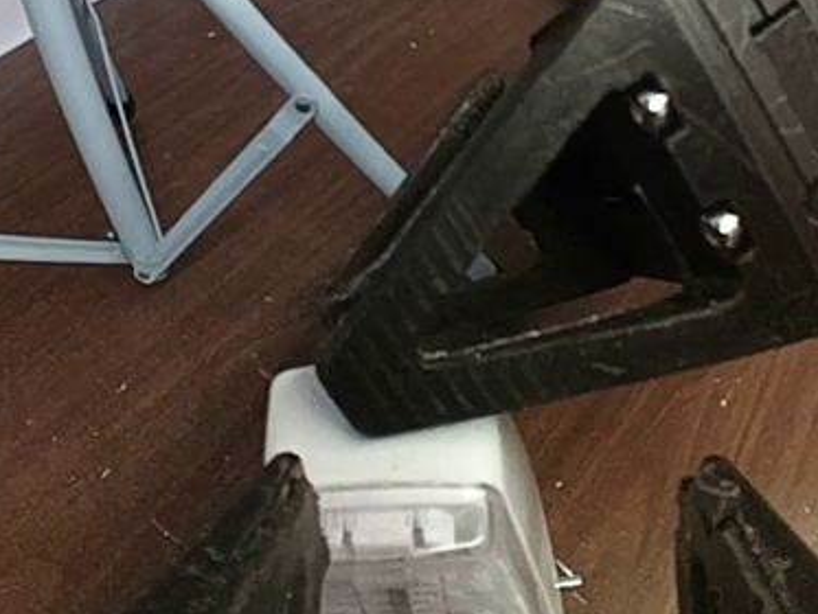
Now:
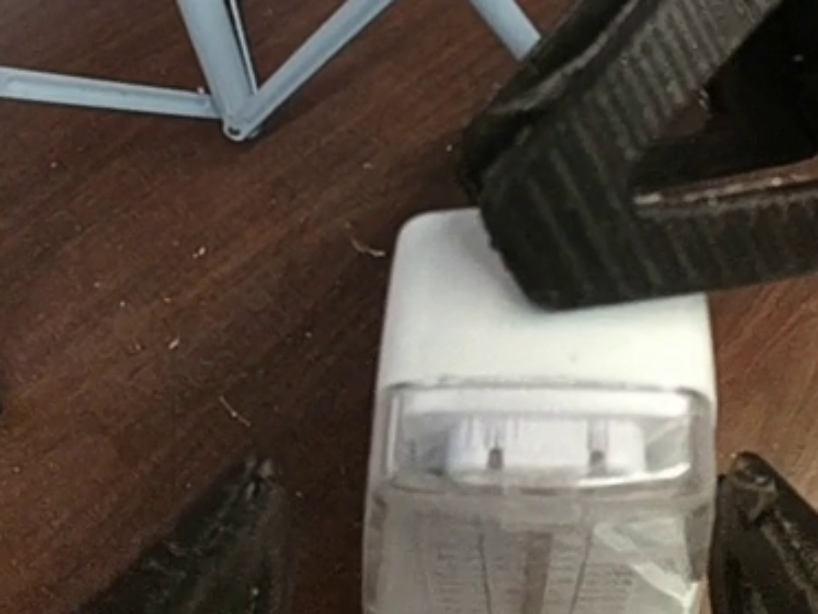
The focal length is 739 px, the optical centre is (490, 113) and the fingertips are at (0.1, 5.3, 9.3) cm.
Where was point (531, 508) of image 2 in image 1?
[377, 572]
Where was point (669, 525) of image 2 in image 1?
[480, 577]
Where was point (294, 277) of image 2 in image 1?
[209, 406]
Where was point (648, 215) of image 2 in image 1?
[431, 368]
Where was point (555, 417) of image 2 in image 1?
[384, 509]
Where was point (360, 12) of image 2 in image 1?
[250, 165]
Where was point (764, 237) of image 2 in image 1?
[518, 378]
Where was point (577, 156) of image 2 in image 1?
[377, 333]
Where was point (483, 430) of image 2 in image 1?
[334, 521]
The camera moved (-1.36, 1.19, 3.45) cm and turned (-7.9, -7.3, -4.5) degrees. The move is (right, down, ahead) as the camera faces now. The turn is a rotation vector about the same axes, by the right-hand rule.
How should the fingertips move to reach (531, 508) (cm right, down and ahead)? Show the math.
Match in image 1: (377, 572)
Lens distortion: too large to triangulate
Depth ~ 7.0 cm
Right of the camera ~ 0.4 cm
Down from the camera ~ 4.2 cm
Offset = (right, down, depth) - fingertips = (0.4, 4.2, 7.0) - (0.1, 5.3, 9.3) = (0.3, -1.1, -2.3) cm
If I closed now, would that point be between the fingertips? no
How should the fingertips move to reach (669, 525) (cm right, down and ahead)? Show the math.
Match in image 1: (480, 577)
Lens distortion: too large to triangulate
Depth ~ 7.4 cm
Right of the camera ~ 2.1 cm
Down from the camera ~ 4.7 cm
Offset = (right, down, depth) - fingertips = (2.1, 4.7, 7.4) - (0.1, 5.3, 9.3) = (2.0, -0.6, -1.9) cm
If I closed now, would that point be between the fingertips? maybe
